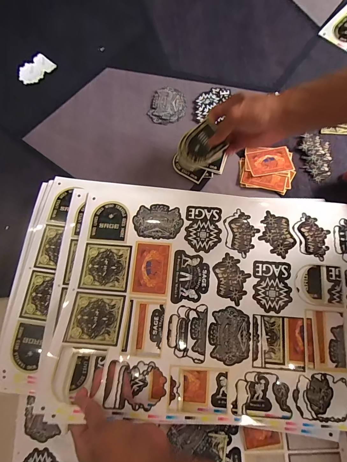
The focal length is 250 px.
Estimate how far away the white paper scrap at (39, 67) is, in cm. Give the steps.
Opposite edges: (20, 81), (49, 59)
Actual size ≈ 7.7 cm
Size in pixels = √((49 − 20)² + (81 − 59)²) = 36 px
Depth = focal length × actual size / size in pixels = 250 × 7.7 / 36 = 53.5 cm
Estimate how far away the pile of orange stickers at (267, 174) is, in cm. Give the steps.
Opposite edges: (239, 171), (296, 171)
Actual size ≈ 10.5 cm
Size in pixels = 296 − 239 = 57 px
Depth = focal length × actual size / size in pixels = 250 × 10.5 / 57 = 46.1 cm
